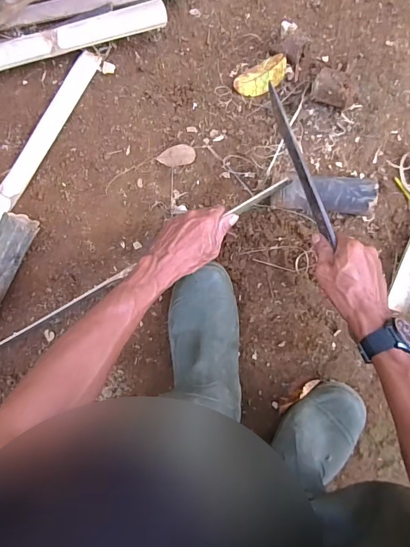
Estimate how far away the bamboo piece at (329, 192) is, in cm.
53.7
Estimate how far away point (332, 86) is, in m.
0.53
